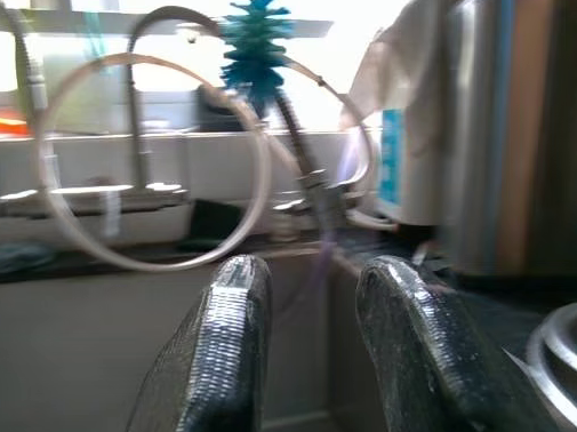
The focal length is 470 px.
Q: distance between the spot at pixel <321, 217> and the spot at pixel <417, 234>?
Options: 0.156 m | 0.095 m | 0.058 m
0.156 m
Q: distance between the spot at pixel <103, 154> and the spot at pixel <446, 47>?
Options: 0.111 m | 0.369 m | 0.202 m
0.369 m
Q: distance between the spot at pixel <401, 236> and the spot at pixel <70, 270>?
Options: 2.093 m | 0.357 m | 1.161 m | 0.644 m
0.357 m
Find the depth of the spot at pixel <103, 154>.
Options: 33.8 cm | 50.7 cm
50.7 cm
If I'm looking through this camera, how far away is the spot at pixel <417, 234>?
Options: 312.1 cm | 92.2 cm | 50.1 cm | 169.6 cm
50.1 cm
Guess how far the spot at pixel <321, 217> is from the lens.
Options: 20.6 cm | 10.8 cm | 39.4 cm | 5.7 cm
39.4 cm
